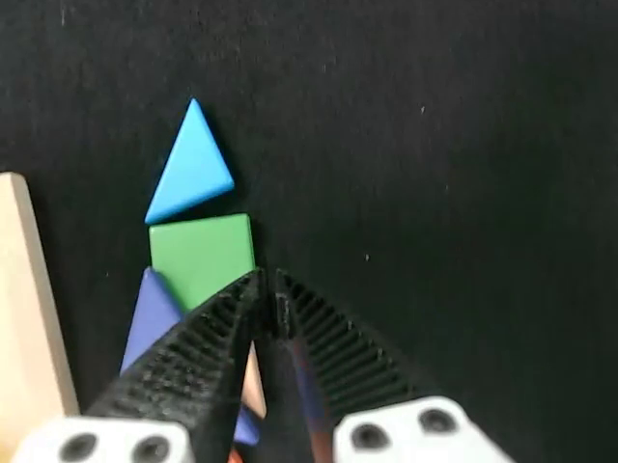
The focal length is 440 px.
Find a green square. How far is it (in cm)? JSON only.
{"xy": [201, 253], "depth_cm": 15.9}
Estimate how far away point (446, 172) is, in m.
0.166
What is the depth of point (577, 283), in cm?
16.1
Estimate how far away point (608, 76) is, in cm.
16.8
